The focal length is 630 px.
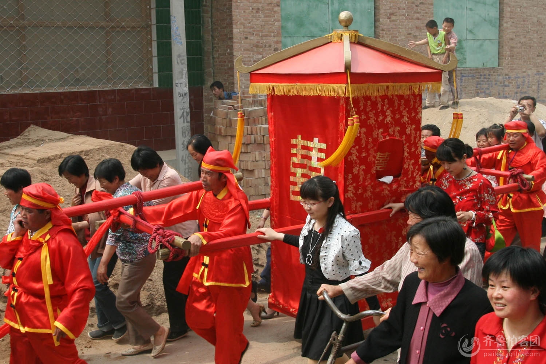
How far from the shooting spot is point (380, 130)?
4.98m

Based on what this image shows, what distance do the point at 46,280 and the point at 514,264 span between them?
8.37ft

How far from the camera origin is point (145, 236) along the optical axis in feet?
15.9

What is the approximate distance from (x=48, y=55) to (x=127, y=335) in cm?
607

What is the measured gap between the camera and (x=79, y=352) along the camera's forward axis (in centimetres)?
514

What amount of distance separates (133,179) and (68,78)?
208 inches

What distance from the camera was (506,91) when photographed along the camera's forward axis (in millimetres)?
17953

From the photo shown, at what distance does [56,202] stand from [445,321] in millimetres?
2303

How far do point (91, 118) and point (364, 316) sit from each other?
8.12 meters

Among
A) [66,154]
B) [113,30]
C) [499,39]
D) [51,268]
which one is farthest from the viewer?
[499,39]

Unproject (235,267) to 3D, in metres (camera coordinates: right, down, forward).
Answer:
(-0.26, 0.58, 4.28)

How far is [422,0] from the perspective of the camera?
15617 millimetres

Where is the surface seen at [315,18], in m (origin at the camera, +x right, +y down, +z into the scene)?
(0.91, -3.51, 13.46)

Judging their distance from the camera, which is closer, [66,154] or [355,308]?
[355,308]

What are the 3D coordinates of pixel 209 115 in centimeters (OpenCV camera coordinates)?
(-119, -125, 1175)

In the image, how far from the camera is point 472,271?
293 cm

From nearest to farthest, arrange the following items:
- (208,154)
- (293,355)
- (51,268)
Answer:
(51,268) → (208,154) → (293,355)

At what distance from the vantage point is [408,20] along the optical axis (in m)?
15.3

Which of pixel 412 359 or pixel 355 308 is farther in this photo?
pixel 355 308

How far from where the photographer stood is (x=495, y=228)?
6406 mm

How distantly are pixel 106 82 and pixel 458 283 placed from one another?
8.93 metres

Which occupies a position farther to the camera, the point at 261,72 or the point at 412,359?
the point at 261,72

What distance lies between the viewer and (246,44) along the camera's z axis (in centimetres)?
1207
